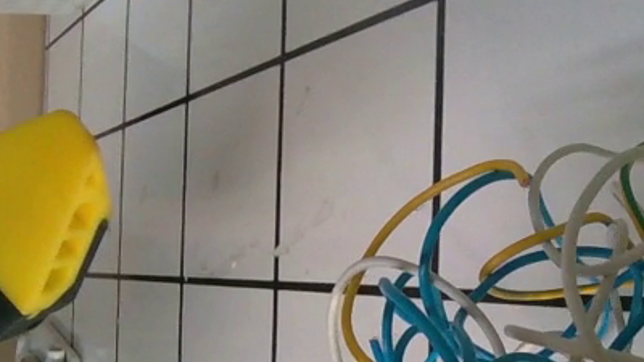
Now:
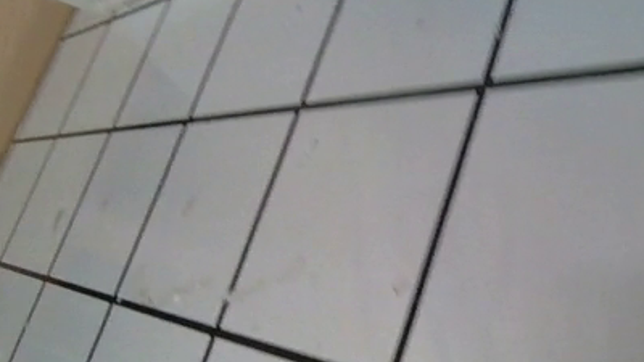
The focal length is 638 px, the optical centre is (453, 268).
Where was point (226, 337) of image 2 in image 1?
[286, 287]
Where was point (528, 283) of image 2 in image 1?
[528, 171]
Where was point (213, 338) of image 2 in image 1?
[276, 291]
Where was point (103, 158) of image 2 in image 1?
[126, 153]
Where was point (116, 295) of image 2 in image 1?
[182, 275]
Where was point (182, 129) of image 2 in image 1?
[185, 107]
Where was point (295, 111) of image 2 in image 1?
[280, 64]
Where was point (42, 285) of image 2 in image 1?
[118, 283]
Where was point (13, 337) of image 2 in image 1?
[111, 333]
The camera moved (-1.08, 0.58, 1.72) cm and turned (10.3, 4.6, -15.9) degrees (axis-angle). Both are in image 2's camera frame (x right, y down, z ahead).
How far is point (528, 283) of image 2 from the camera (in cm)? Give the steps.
In image 1: (528, 171)
Lens distortion: small
Without the rotation = (528, 171) rotated by (-10.3, -4.6, 15.9) degrees = (484, 302)
Parallax in x = 484 − 528 = -44 px
Pixels from centre = 484 − 453 = 31 px
Depth = (focal length × move right − pixels from centre × move ahead) / parallax = (638 × (-1.08) − 31 × 1.72) / (-44) = (-689.04 − 53.32) / (-44) = -742.36 / (-44) = 16.9 cm
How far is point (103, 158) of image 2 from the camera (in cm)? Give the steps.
In image 1: (126, 153)
Lens distortion: small
Without the rotation = (126, 153) rotated by (-10.3, -4.6, 15.9) degrees = (99, 172)
Parallax in y = 172 − 158 = 14 px
Pixels from centre = 172 − 268 = -96 px
Depth = (focal length × move down − pixels from centre × move ahead) / parallax = (638 × 0.58 − (-96) × 1.72) / 14 = (370.04 − (-165.12)) / 14 = 535.16 / 14 = 38.2 cm
